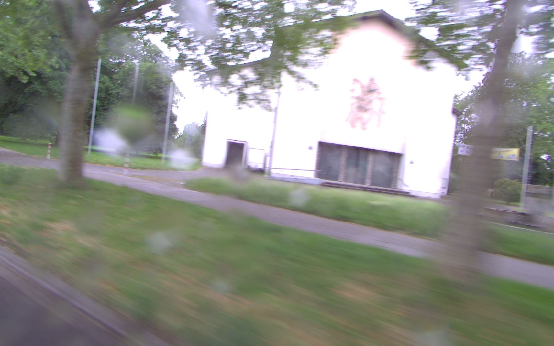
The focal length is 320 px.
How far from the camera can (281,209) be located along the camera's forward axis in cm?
1026

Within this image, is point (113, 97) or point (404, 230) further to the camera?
point (113, 97)

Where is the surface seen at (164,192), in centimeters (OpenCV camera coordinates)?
(-377, 64, 1078)

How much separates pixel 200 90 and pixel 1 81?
25.5 metres

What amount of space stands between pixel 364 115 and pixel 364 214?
1976 centimetres

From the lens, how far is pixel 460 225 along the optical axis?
3.54 m

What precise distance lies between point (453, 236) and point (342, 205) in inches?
267

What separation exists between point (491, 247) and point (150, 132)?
32.6 m

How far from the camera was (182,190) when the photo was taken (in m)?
12.0

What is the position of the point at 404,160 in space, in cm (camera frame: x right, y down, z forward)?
(1146, -110, 2863)

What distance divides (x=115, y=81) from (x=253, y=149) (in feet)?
52.2

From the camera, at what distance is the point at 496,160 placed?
3.39 metres

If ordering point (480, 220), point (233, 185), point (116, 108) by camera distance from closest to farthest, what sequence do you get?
point (480, 220) → point (233, 185) → point (116, 108)

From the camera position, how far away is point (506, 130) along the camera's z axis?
3350mm

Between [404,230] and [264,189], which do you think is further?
[264,189]

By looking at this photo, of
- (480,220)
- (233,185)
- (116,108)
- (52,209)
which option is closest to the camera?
(480,220)

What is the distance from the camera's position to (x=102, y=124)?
3343cm

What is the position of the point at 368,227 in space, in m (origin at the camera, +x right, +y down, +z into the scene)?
(2.53, 1.44, 8.79)

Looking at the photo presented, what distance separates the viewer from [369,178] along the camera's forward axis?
28860 millimetres

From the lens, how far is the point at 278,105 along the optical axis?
87.8ft

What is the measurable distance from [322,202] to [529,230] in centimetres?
587

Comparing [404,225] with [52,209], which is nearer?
[52,209]

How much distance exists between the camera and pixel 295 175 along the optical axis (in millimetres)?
26912
